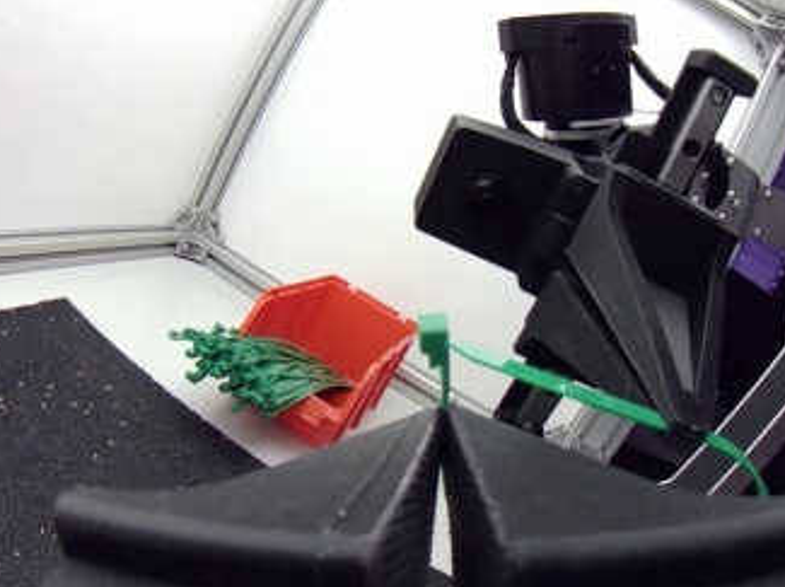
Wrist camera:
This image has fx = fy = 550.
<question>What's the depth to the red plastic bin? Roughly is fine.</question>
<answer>72 cm.</answer>
